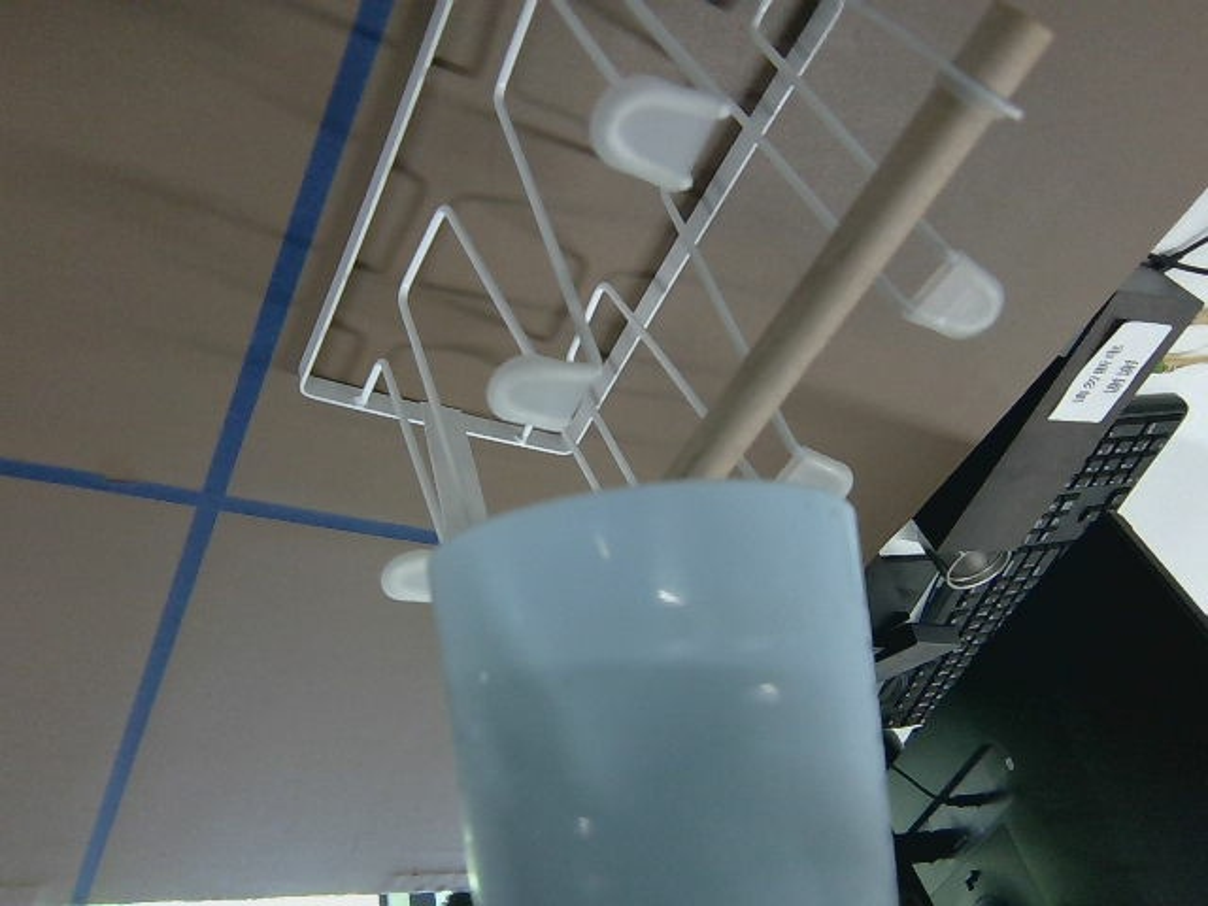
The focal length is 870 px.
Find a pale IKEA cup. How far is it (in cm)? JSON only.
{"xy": [655, 642], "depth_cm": 10.3}
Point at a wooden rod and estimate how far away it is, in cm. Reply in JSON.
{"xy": [1008, 38], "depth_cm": 16.4}
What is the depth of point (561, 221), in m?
0.35
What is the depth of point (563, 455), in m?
0.44
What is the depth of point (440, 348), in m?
0.38
